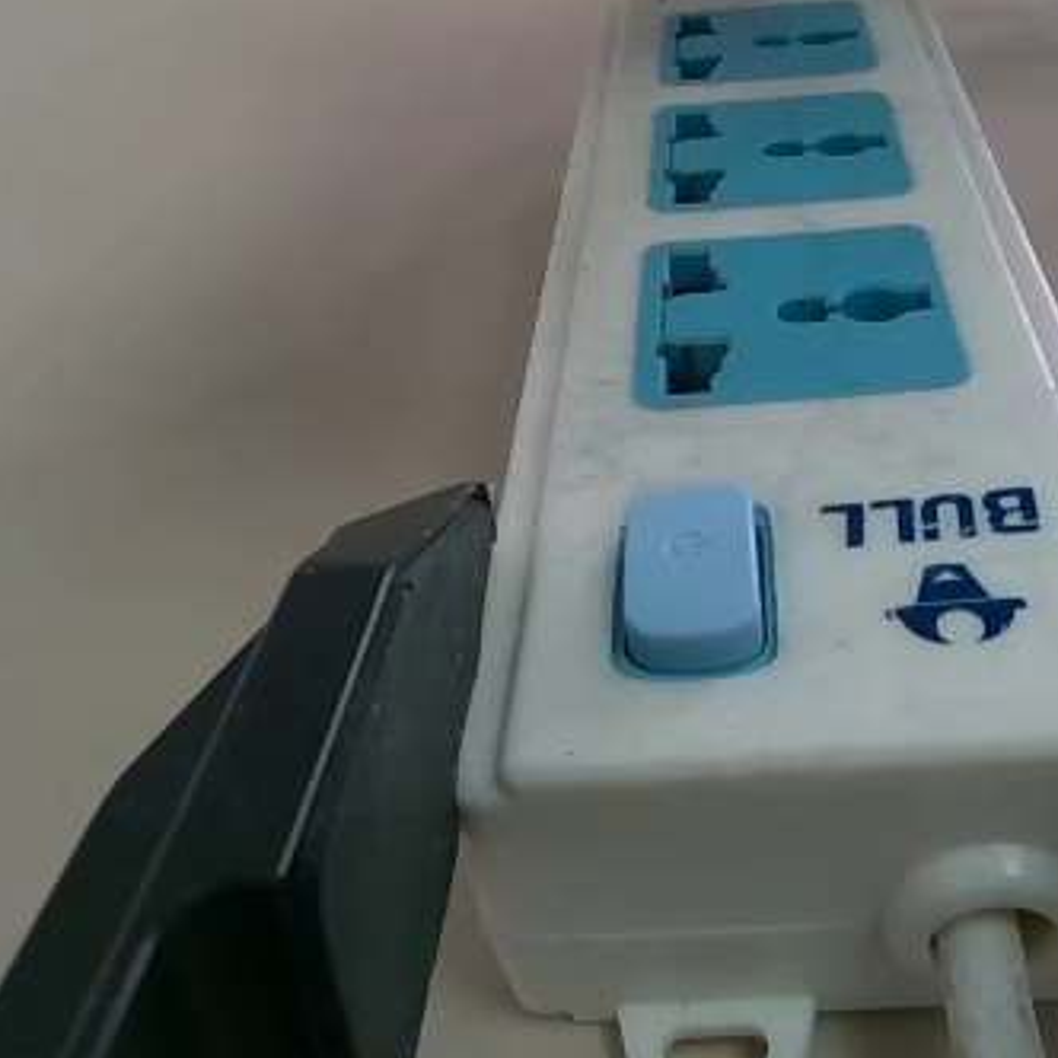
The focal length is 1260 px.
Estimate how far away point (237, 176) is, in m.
0.240
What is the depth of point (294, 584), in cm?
8.2
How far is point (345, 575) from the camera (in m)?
0.083
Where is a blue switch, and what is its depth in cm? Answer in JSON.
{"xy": [689, 581], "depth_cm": 9.9}
